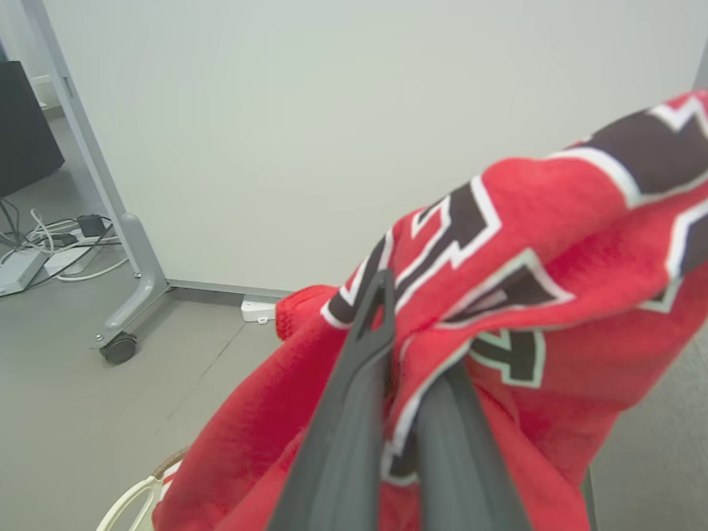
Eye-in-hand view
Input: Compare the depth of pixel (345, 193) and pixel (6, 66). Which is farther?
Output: pixel (6, 66)
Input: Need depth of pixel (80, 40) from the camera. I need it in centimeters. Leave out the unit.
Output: 64.2
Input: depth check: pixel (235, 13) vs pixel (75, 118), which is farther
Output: pixel (75, 118)
